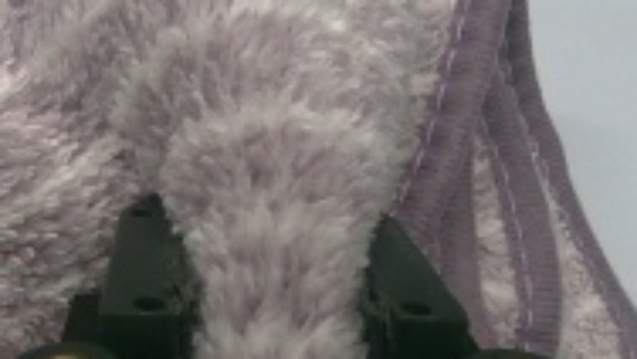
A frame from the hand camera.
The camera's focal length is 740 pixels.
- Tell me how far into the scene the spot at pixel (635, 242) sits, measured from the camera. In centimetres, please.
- Around 18.3cm
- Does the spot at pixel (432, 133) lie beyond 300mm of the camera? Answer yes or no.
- No
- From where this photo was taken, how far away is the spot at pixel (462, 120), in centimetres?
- Around 15.5cm
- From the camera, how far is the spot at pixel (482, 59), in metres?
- Around 0.163m
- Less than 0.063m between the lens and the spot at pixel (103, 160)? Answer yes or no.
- No
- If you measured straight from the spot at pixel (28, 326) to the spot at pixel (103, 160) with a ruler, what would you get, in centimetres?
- Around 3.2cm
